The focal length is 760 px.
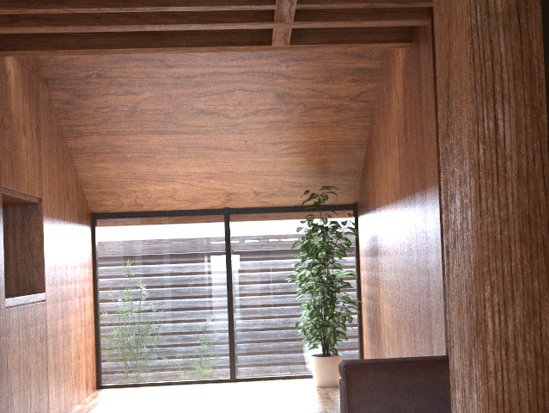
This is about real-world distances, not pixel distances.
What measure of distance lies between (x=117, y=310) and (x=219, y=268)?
976mm

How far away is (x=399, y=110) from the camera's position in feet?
15.9

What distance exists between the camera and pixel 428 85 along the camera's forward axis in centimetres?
408

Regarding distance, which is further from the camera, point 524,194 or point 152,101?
point 152,101

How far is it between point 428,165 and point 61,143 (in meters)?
3.01

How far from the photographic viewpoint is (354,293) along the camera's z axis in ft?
22.6

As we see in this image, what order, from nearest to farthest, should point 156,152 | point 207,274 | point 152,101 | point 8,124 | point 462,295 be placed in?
point 462,295 < point 8,124 < point 152,101 < point 156,152 < point 207,274

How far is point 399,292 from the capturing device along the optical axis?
16.6 ft

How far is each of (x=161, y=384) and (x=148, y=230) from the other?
1.37m

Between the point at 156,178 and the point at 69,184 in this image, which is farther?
the point at 156,178

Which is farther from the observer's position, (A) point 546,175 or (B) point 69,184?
(B) point 69,184

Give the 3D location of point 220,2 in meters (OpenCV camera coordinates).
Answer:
(-0.26, -0.97, 3.70)

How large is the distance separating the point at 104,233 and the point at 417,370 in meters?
4.02

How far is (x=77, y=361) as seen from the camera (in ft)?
19.8

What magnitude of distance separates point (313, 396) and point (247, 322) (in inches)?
46.3

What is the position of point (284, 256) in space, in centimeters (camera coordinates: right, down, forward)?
(9, 46, 689)

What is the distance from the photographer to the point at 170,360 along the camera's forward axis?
679 cm

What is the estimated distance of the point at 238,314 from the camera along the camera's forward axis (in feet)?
22.4

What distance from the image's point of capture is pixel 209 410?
5495mm

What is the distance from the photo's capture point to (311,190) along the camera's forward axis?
265 inches

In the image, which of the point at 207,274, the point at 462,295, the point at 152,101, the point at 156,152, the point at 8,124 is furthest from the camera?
the point at 207,274

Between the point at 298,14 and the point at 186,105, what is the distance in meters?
1.96

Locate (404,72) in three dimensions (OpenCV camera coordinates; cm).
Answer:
(80, -82, 469)
